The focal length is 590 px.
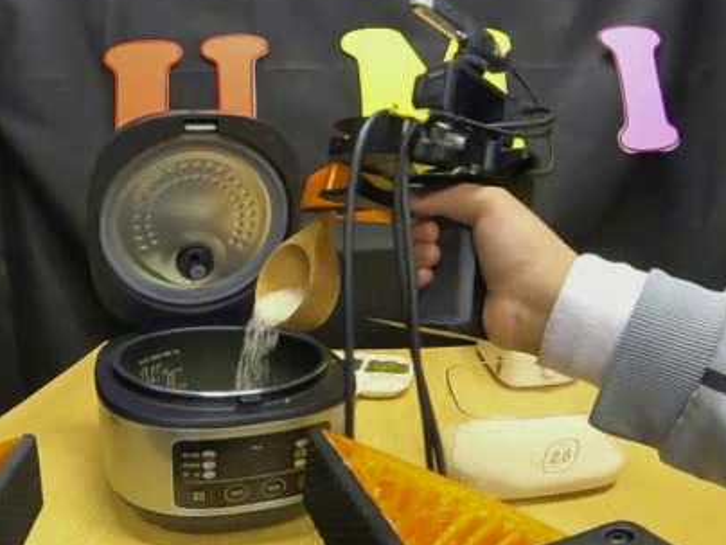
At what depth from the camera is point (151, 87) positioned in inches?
38.45

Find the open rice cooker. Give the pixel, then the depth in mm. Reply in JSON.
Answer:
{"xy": [221, 421], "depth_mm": 387}

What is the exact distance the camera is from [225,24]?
3.244 feet

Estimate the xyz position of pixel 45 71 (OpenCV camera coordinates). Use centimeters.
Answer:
(-60.1, -44.1, 91.8)

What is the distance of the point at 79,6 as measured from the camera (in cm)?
93.0

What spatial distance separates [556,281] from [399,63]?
0.896 meters

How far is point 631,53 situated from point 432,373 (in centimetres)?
87.1

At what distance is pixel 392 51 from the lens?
1051 millimetres

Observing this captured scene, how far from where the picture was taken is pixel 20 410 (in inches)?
23.59

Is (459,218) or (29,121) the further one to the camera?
(29,121)

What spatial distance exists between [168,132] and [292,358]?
0.269 m

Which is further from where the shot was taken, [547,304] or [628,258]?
[628,258]

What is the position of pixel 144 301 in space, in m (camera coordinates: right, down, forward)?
(-0.214, 0.036, 0.540)

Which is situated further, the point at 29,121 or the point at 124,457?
the point at 29,121

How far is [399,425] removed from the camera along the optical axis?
0.696 metres

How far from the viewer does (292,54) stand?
1.018 meters

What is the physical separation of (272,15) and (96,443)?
91.3cm

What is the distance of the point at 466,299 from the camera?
1.032ft
